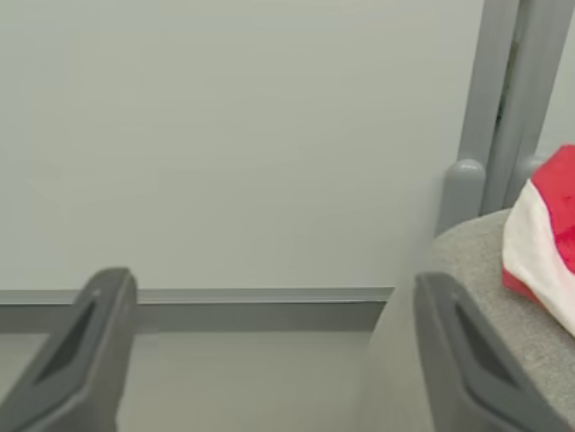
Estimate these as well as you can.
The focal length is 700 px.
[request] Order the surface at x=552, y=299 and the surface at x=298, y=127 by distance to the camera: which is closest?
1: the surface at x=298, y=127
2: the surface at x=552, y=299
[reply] 2: the surface at x=552, y=299
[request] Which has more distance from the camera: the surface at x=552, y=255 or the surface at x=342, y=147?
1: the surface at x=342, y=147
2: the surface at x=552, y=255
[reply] 1: the surface at x=342, y=147
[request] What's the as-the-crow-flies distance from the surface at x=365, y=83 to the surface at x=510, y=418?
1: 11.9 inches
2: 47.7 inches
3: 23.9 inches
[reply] 3: 23.9 inches
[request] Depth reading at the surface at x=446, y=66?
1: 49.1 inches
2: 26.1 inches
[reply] 2: 26.1 inches
